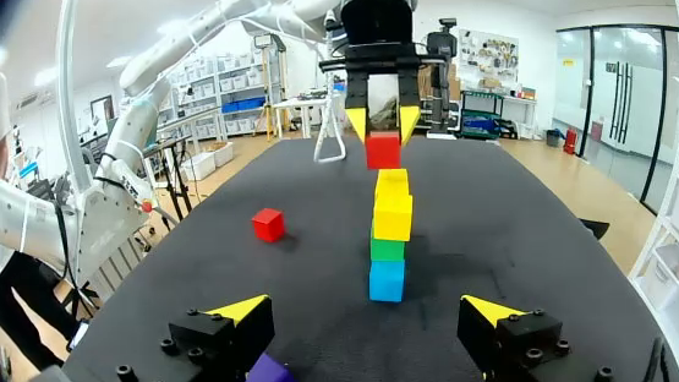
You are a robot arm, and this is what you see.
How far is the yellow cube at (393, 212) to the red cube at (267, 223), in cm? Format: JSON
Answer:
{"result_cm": 17.4}
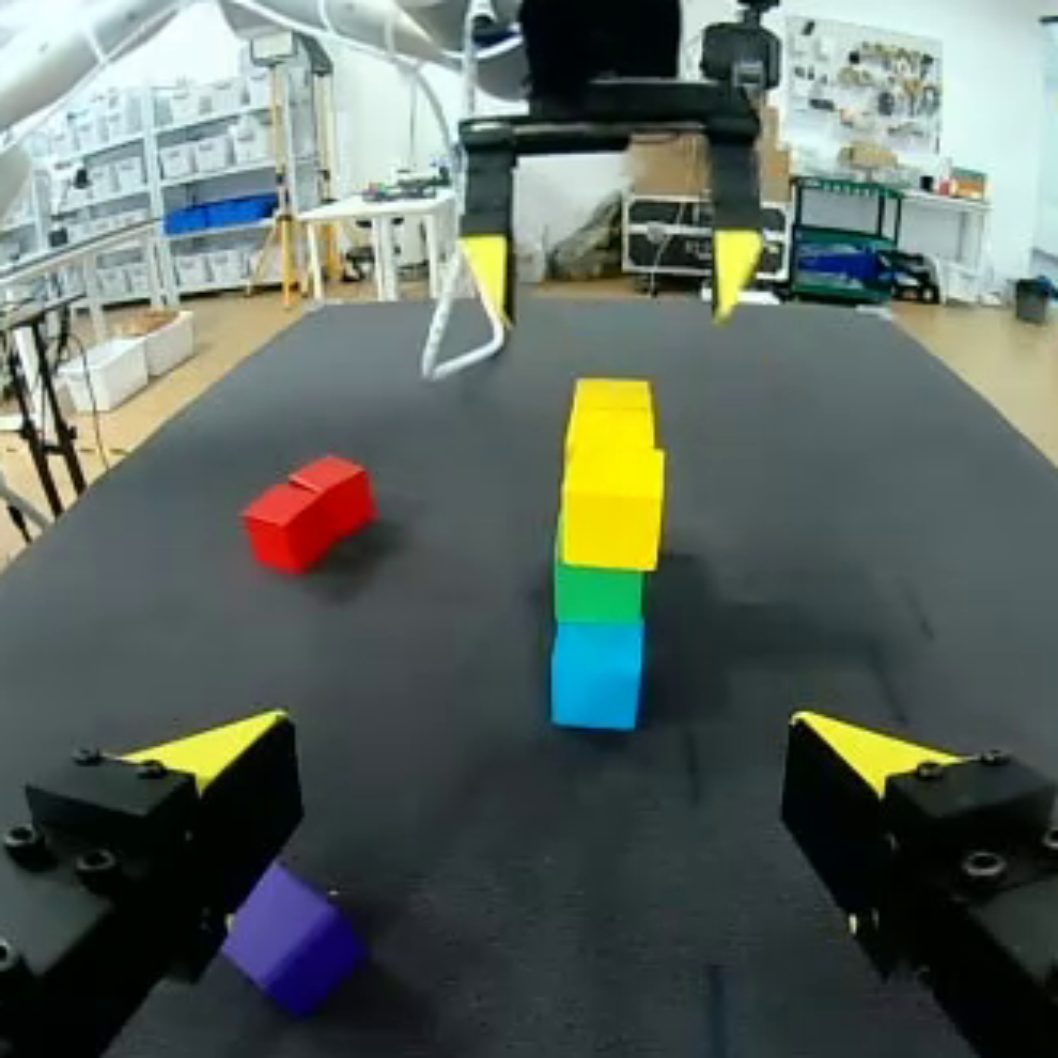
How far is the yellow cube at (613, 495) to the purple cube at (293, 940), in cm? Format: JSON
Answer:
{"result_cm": 15.5}
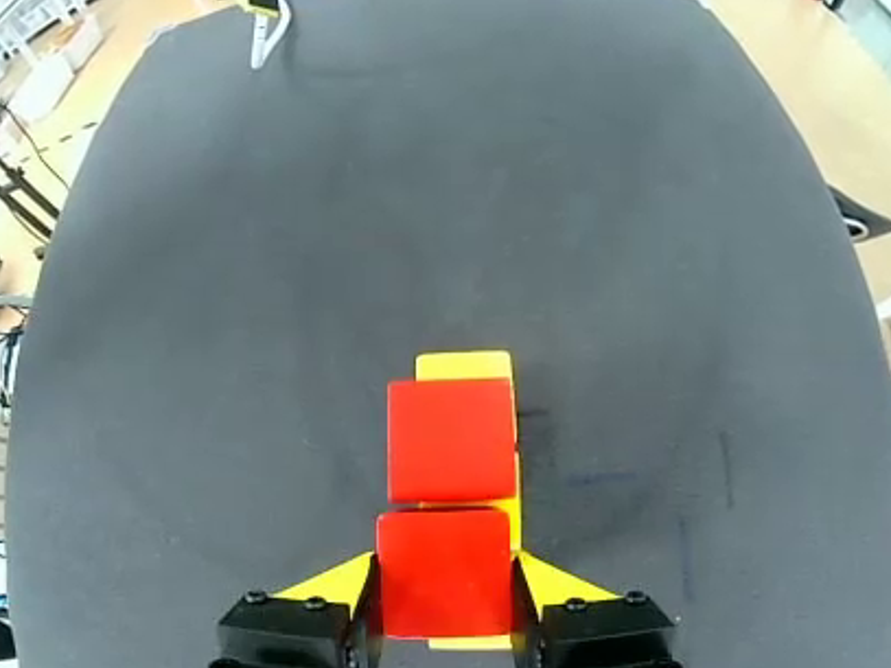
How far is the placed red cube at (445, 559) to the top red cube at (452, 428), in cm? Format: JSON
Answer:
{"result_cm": 3.5}
